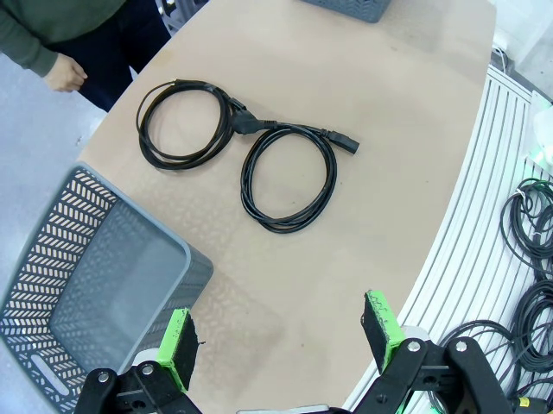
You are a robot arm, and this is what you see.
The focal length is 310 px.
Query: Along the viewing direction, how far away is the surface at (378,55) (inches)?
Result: 19.6 in.
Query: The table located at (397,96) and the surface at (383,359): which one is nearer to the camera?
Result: The surface at (383,359).
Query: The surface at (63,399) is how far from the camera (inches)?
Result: 11.7 in.
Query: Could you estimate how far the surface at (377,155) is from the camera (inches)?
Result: 17.8 in.
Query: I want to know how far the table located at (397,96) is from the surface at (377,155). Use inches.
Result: 4.9 in.
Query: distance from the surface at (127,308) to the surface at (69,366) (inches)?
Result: 6.0 in.
